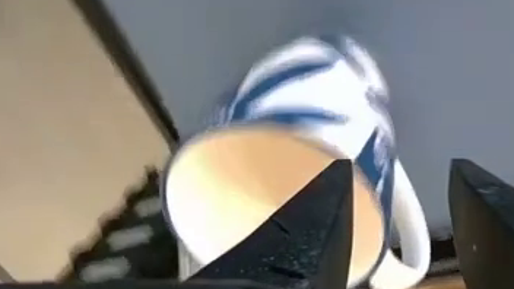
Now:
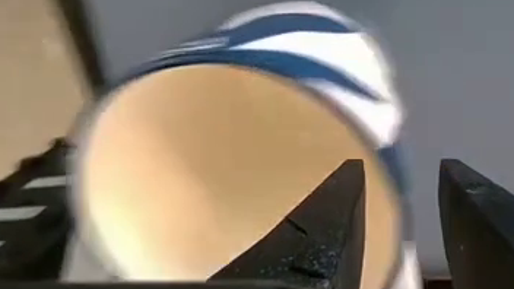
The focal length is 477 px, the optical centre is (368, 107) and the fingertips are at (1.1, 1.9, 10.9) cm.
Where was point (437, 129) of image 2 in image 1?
[429, 115]
